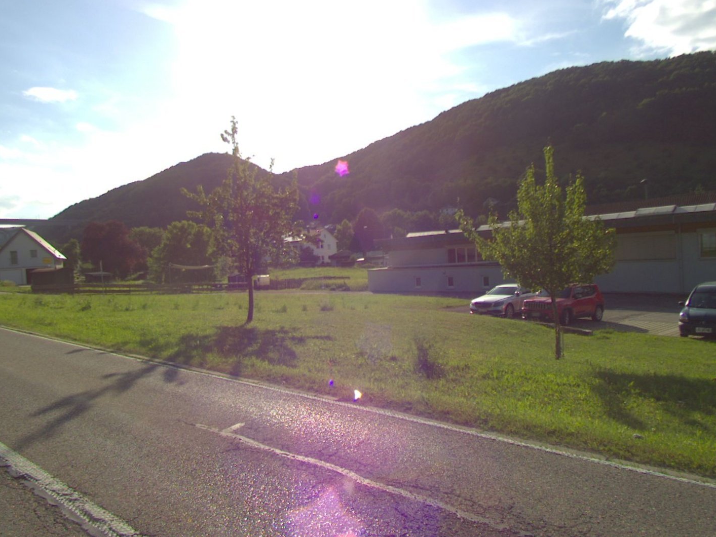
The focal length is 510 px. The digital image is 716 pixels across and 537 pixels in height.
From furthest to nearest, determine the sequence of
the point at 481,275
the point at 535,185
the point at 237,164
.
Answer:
the point at 481,275 > the point at 237,164 > the point at 535,185

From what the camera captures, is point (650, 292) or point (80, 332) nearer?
point (80, 332)

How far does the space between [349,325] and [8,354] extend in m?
10.2

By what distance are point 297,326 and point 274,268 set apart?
2.30m

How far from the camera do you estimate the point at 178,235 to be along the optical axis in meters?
68.6

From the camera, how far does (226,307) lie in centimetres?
2605

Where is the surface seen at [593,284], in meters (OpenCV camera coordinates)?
(4.88, 0.32, 11.05)

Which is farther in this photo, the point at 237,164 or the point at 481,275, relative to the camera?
the point at 481,275

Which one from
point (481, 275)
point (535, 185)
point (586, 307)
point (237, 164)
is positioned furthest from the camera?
point (481, 275)

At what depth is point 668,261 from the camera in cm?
3248

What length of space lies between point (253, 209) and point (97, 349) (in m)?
9.24

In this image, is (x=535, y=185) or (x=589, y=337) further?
(x=589, y=337)

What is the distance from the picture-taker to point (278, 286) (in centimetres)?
5646

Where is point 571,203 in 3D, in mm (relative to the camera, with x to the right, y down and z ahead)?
(4799, -1437, 11856)

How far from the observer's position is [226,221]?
18398 mm

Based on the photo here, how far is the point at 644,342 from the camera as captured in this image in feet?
56.9

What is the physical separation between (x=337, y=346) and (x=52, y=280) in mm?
37574

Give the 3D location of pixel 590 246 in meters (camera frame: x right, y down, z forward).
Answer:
(4.89, -0.45, 11.17)

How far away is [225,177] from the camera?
17689 millimetres

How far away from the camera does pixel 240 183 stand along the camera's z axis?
16.9 meters

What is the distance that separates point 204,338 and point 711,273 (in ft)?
100

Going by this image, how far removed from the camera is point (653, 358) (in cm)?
1406

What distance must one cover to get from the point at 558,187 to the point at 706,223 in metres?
25.0
